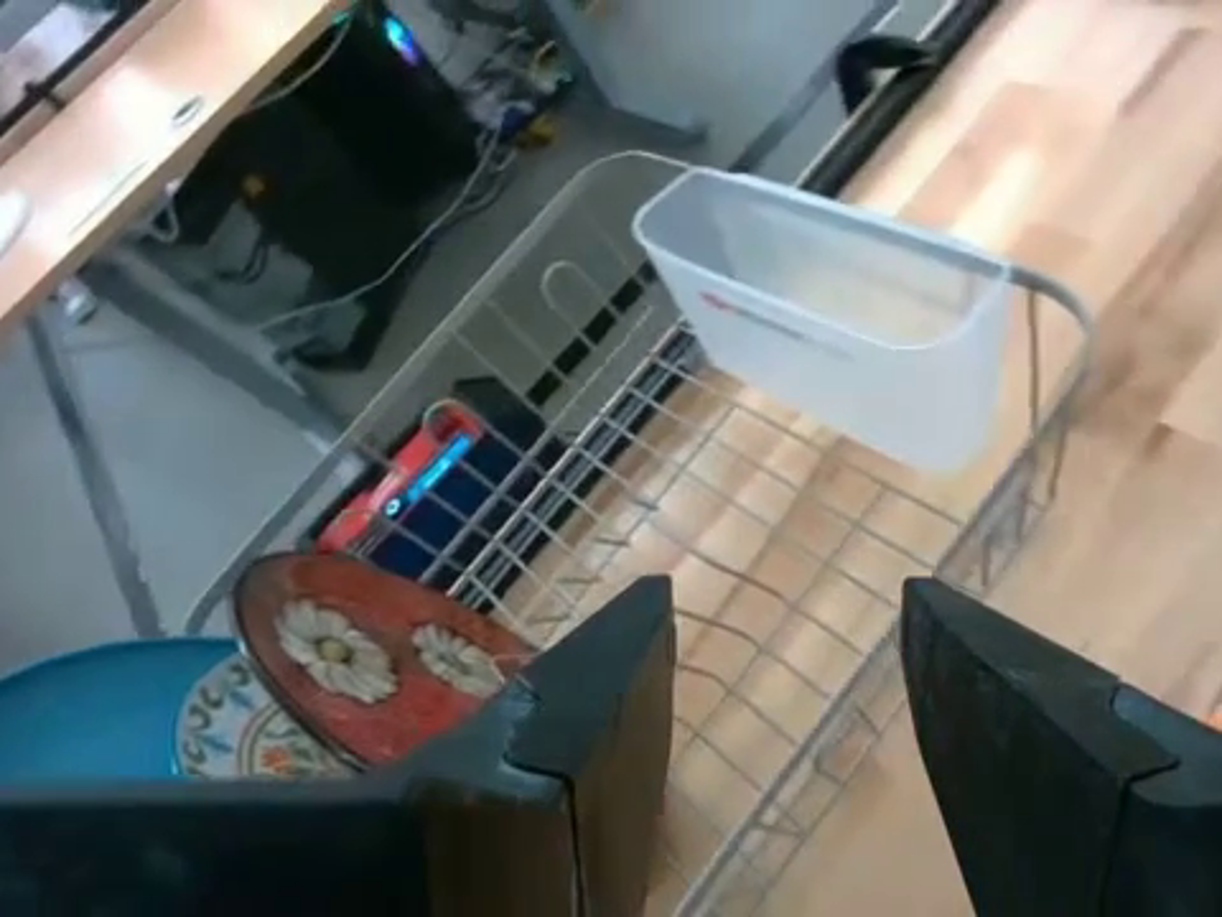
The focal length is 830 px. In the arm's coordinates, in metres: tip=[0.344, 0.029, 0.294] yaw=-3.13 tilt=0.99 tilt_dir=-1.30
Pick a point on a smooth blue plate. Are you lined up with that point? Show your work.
Smooth blue plate: at (72, 722)
Spot straight below the gripper: (1007, 885)
Error right in the picture ≈ -0.338 m
Error up in the picture ≈ 0.055 m
Picture right, in the arm's axes = (cos(yaw), sin(yaw)) = (cos(-3.13), sin(-3.13)) = (-1.000, -0.012)
Picture up, in the arm's axes = (-sin(yaw), cos(yaw)) = (0.012, -1.000)
Move = error right × picture right + error up × picture up = -0.338 × (-1.000, -0.012) + 0.055 × (0.012, -1.000) = (0.339, -0.051) m
Goal = tip + move = (0.344, 0.029) + (0.339, -0.051) = (0.683, -0.022) m
Length of the move = √(0.339² + (-0.051)²) = 0.343 m
Lined up (within 0.02 m)? 0.343 ≥ 0.02, so no
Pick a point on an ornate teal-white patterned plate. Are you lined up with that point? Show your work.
Ornate teal-white patterned plate: at (240, 739)
Spot straight below the gripper: (1007, 885)
Error right in the picture ≈ -0.284 m
Error up in the picture ≈ 0.051 m
Picture right, in the arm's axes = (cos(yaw), sin(yaw)) = (cos(-3.13), sin(-3.13)) = (-1.000, -0.012)
Picture up, in the arm's axes = (-sin(yaw), cos(yaw)) = (0.012, -1.000)
Move = error right × picture right + error up × picture up = -0.284 × (-1.000, -0.012) + 0.051 × (0.012, -1.000) = (0.285, -0.048) m
Goal = tip + move = (0.344, 0.029) + (0.285, -0.048) = (0.629, -0.019) m
Length of the move = √(0.285² + (-0.048)²) = 0.289 m
Lined up (within 0.02 m)? 0.289 ≥ 0.02, so no
